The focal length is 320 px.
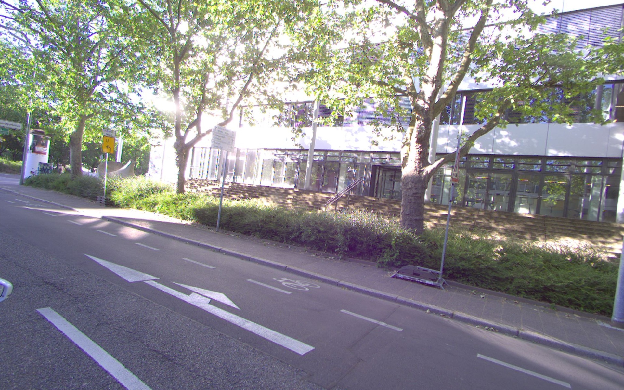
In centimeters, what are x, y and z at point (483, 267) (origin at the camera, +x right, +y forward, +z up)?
(384, 723, -138)

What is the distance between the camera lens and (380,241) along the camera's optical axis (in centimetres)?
854

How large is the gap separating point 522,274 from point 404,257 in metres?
2.54

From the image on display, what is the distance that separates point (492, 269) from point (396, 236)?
2270 mm

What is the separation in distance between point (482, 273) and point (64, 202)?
17.4m

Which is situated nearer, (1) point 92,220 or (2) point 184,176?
(1) point 92,220

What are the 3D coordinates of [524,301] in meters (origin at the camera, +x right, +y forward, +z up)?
(4.37, 6.65, -1.94)

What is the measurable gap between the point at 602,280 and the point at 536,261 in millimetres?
1126

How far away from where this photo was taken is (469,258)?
7.59 metres

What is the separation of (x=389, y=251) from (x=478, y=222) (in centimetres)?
768

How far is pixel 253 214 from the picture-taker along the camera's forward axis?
38.7 feet

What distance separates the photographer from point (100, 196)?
15.9 meters

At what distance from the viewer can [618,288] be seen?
19.0 ft

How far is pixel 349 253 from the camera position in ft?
29.6

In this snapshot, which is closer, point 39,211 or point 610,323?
point 610,323

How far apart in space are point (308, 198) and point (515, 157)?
39.2 ft

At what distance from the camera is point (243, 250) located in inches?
347

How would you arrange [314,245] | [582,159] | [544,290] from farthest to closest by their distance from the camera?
1. [582,159]
2. [314,245]
3. [544,290]

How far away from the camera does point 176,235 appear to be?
32.6 ft

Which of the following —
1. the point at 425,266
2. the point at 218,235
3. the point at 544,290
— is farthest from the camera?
the point at 218,235

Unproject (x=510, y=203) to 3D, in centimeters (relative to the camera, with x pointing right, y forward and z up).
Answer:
(1110, 1811, 0)

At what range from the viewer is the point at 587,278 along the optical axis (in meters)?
6.53

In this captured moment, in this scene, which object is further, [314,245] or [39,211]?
[39,211]
